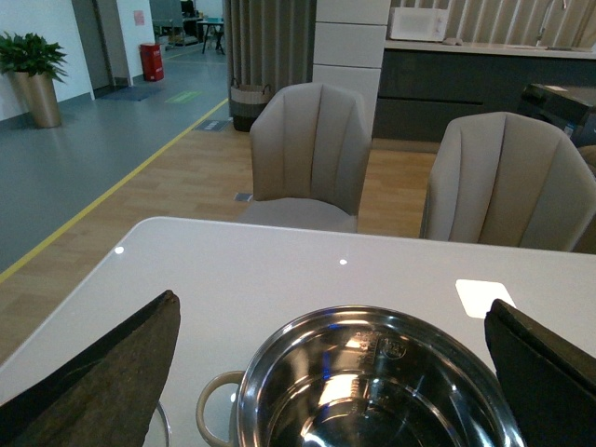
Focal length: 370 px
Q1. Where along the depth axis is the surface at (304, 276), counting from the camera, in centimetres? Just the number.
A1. 70.0

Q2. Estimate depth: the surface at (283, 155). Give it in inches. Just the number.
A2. 62.3

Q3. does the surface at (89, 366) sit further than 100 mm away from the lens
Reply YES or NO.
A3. NO

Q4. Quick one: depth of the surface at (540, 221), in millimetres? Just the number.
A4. 1160

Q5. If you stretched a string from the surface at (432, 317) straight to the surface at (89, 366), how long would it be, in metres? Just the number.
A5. 0.620

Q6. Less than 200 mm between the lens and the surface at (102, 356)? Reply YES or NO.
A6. YES

